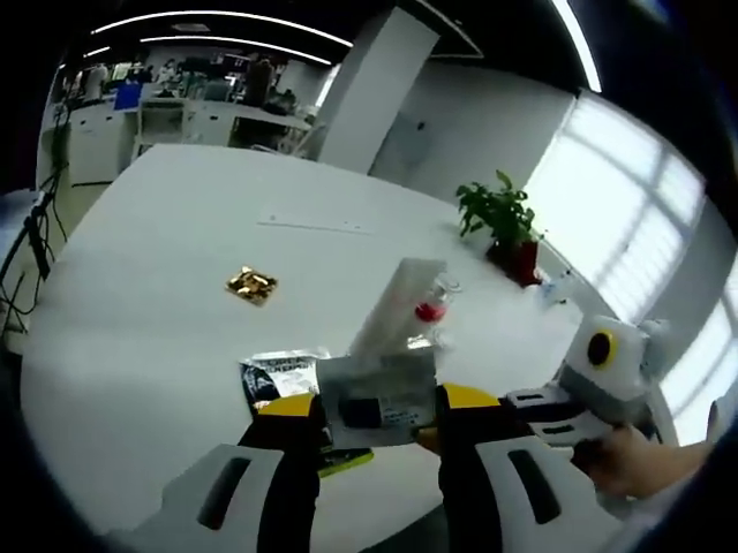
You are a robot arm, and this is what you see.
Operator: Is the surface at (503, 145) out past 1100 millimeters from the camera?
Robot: yep
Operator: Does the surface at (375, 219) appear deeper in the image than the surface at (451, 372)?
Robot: yep
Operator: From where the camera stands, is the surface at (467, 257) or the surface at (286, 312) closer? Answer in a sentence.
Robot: Checking the surface at (467, 257) against the surface at (286, 312), the one with less depth is the surface at (286, 312).
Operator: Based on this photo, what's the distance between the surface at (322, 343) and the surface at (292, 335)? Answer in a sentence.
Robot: The surface at (322, 343) and the surface at (292, 335) sit about 42 millimeters from each other.
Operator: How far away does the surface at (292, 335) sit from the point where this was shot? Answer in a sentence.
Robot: Looking through the camera, the surface at (292, 335) is about 308 millimeters away.
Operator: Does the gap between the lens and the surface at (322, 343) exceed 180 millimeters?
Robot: yep
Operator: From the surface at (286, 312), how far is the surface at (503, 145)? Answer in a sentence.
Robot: The estimated distance from the surface at (503, 145) to the surface at (286, 312) is 2802 millimeters.
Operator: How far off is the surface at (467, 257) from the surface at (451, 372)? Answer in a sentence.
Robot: Measured point to point, the surface at (451, 372) and the surface at (467, 257) are 588 millimeters apart.
